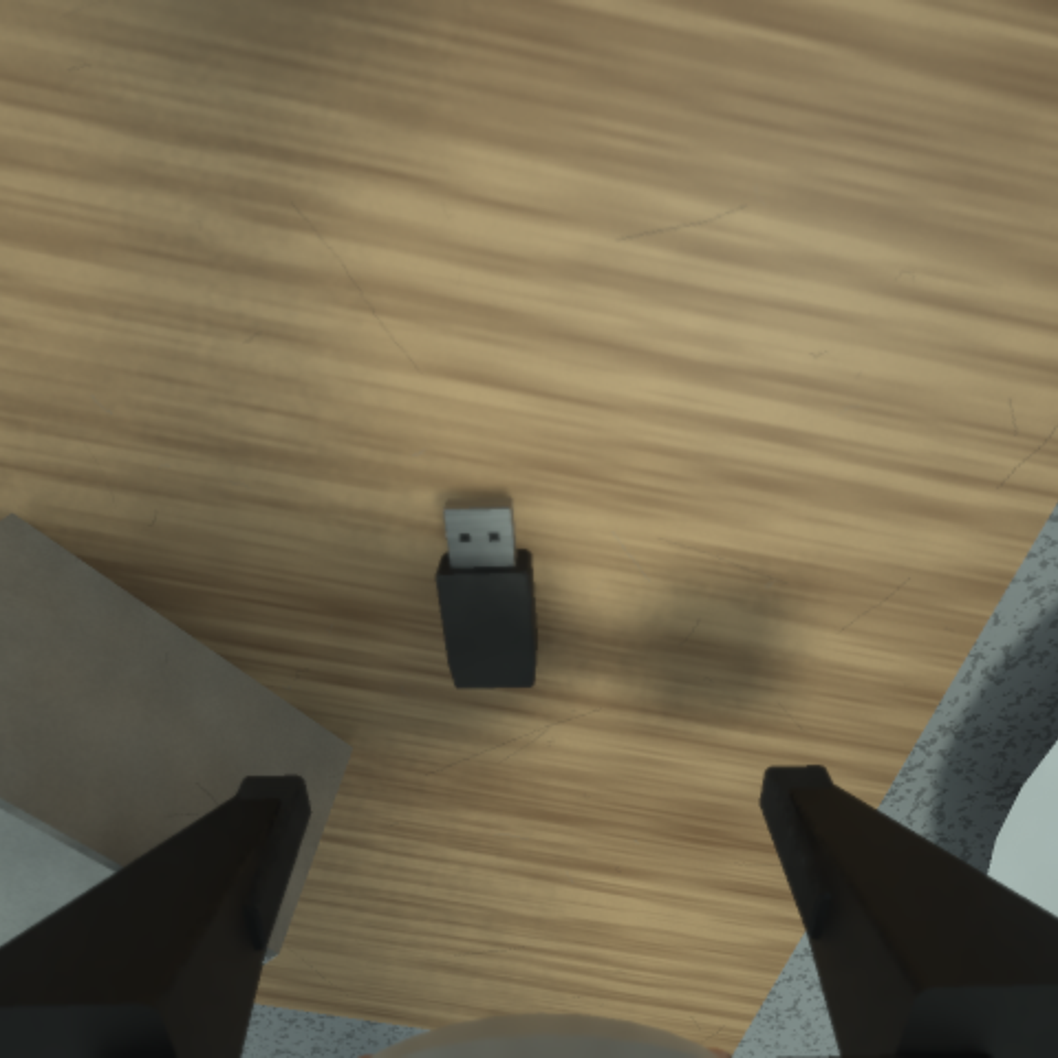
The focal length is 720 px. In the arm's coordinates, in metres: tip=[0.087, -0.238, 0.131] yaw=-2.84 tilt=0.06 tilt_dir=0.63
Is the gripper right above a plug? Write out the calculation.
Plug: at (486, 598)
Going straight down, the gripper lands at: (541, 665)
Gap right in the image ≈ -0.010 m
Gap up in the image ≈ 0.023 m
Image right, in the arm's axes = (cos(yaw), sin(yaw)) = (cos(-2.84), sin(-2.84)) = (-0.955, -0.297)
Image up, in the arm's axes = (-sin(yaw), cos(yaw)) = (0.297, -0.955)
Move = gap right × image right + gap up × image up = -0.010 × (-0.955, -0.297) + 0.023 × (0.297, -0.955) = (0.016, -0.019) m
Target = tip + move = (0.087, -0.238) + (0.016, -0.019) = (0.103, -0.257) m
Length of the move = √(0.016² + (-0.019)²) = 0.025 m
Lined up (within 0.02 m)? 0.025 ≥ 0.02, so no
